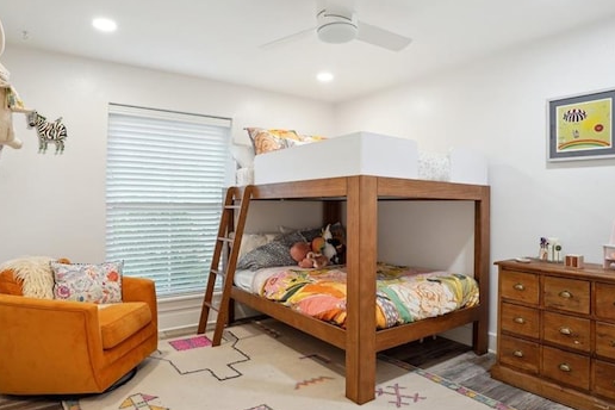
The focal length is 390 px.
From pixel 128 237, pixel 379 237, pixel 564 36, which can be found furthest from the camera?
pixel 379 237

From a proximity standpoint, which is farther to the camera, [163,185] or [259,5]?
[163,185]

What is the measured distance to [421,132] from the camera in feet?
12.9

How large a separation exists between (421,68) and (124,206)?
3.04 m

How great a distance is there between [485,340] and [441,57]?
94.2 inches

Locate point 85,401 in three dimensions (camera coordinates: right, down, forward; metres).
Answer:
(-1.33, 1.17, 2.30)

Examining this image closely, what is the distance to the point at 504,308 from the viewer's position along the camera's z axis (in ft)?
9.12

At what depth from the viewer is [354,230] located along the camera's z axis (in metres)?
2.38

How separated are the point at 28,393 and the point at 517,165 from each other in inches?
147

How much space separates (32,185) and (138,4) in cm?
174

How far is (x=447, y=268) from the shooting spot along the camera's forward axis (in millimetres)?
3650

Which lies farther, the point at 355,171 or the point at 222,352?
the point at 222,352

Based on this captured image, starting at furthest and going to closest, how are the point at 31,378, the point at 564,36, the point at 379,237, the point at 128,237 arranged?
the point at 379,237 → the point at 128,237 → the point at 564,36 → the point at 31,378

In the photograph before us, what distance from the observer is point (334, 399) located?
2.42 meters

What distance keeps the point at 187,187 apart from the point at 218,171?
38 cm

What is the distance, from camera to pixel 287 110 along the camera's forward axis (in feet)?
15.0

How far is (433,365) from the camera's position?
3.03 meters

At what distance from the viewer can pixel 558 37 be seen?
2952mm

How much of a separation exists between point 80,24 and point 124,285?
1920 mm

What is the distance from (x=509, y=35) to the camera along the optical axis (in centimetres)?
296

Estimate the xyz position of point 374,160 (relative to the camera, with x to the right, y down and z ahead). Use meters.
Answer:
(0.41, -0.28, 2.43)

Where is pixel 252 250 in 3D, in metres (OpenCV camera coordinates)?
(-0.57, 0.46, 3.96)

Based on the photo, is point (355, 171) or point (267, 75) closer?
point (355, 171)
